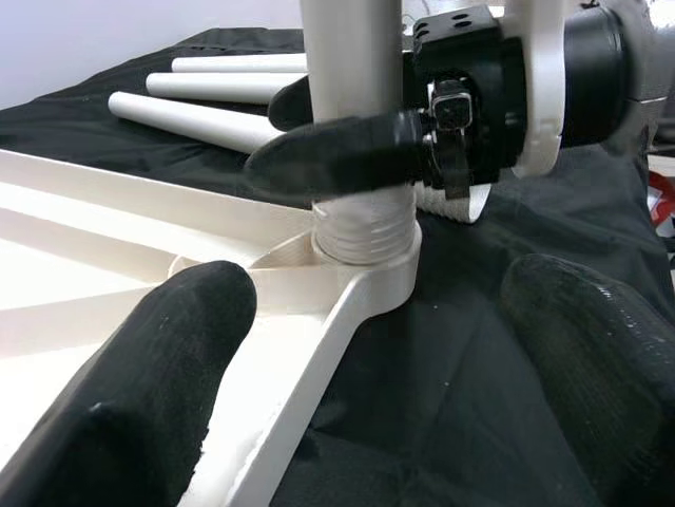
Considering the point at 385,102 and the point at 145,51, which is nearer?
the point at 385,102

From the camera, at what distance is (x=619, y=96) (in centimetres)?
13.7

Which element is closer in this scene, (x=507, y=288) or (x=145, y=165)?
(x=507, y=288)

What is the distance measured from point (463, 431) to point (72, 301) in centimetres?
18.3

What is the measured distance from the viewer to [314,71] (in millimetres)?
149

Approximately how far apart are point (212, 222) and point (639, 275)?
9.29 inches

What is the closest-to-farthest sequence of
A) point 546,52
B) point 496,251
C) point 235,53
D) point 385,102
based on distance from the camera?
point 546,52, point 385,102, point 496,251, point 235,53

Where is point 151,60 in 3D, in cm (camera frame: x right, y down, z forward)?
(-25.3, -25.4, 56.9)

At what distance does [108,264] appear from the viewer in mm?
247

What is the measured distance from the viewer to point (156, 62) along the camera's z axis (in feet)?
1.833

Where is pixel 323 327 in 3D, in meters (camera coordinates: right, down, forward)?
(-0.007, 0.030, 0.169)

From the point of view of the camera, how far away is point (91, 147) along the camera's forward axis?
37.7 cm

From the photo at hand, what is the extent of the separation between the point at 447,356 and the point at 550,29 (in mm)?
130

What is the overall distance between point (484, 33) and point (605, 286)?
0.309 feet

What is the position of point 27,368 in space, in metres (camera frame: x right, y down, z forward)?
(-0.149, 0.055, 0.203)

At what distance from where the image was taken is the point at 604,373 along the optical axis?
0.066 meters

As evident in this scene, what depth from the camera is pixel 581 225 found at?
0.253 meters

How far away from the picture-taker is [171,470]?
0.206 ft

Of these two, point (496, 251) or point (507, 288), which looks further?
point (496, 251)

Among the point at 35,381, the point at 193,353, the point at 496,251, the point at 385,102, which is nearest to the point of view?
the point at 193,353

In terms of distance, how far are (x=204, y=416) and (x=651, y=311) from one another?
7.6 cm

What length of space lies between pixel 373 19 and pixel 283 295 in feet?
0.404

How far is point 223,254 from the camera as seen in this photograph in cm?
24.8
